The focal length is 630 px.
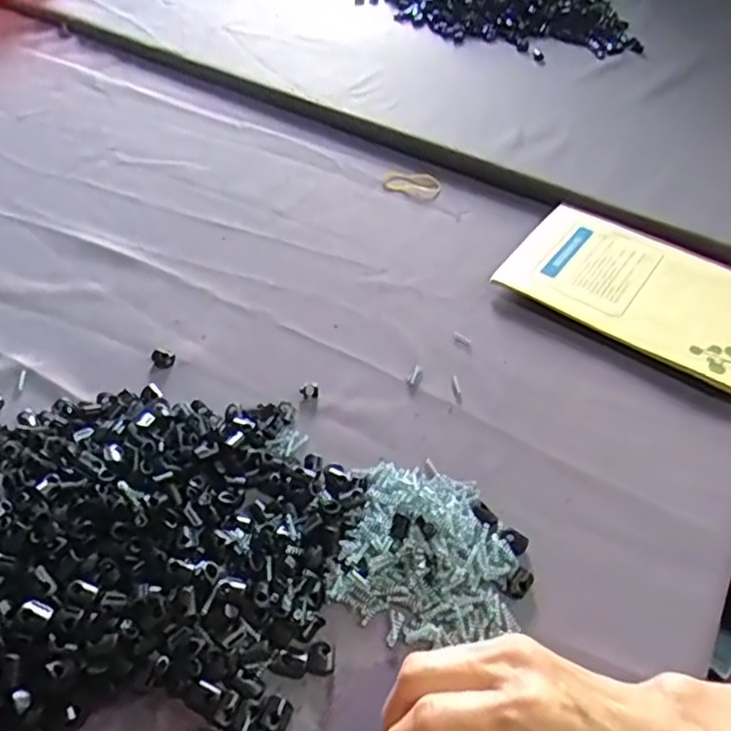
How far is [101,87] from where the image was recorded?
74.8 cm

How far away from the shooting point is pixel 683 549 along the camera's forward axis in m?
0.366

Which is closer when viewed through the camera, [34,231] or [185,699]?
[185,699]

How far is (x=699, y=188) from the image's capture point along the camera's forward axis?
2.938 ft

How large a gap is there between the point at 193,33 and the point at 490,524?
2.549ft

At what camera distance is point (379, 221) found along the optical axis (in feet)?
1.884

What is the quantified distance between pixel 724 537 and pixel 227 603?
0.284 m

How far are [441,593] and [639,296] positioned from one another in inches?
11.63

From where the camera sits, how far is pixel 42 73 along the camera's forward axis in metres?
0.780

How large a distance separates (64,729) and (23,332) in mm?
284

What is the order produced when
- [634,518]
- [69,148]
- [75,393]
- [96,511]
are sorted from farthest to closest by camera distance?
[69,148] > [75,393] > [634,518] > [96,511]

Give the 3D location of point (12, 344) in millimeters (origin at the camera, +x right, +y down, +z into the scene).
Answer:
(-253, -15, 454)

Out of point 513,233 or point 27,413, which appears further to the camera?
point 513,233

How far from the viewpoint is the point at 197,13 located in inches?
35.51

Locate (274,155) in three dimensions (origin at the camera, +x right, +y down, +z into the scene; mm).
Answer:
(-94, -217, 655)

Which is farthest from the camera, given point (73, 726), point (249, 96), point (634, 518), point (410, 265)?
point (249, 96)

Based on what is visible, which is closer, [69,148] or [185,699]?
[185,699]

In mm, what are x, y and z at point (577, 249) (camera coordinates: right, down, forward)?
(178, -97, 534)

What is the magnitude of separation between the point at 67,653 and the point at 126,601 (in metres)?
0.033

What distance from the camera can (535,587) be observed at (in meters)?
0.346

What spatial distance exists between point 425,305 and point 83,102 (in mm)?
493

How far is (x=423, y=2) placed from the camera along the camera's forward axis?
917mm

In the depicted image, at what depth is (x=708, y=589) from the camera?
0.345m
